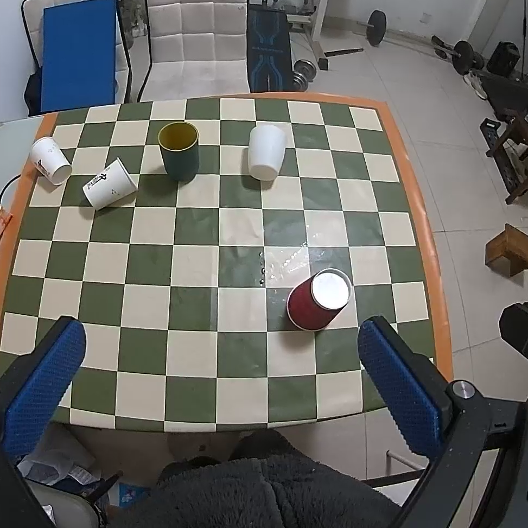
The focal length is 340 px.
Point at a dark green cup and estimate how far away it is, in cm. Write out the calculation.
Location: (179, 137)
Edge pixels: (177, 121), (179, 180)
Span in pixels = √((179 − 177)² + (180 − 121)²) = 59 px
Actual span ≈ 11.4 cm
Depth = focal length × actual span / span in pixels = 340 × 11.4 / 59 = 65.7 cm
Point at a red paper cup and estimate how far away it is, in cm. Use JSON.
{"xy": [318, 299], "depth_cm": 45.0}
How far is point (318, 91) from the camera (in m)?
1.895
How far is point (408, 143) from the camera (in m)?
1.736
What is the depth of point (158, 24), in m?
1.162
